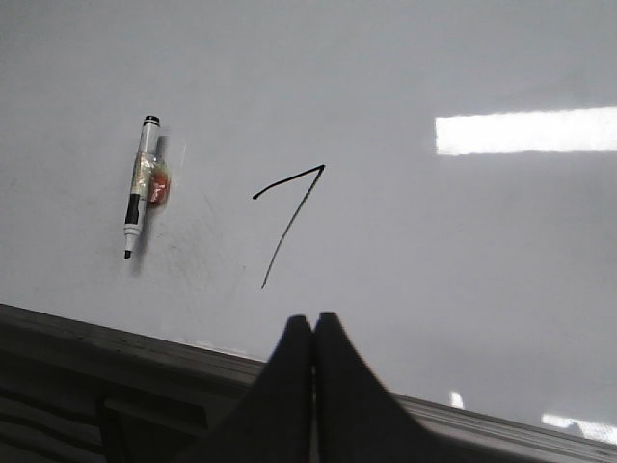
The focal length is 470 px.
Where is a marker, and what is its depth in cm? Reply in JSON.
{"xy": [145, 159], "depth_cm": 43.1}
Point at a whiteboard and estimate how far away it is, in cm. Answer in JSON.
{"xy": [466, 269], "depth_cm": 31.7}
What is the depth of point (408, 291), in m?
0.327
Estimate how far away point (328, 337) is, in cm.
9.8
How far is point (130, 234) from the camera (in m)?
0.410
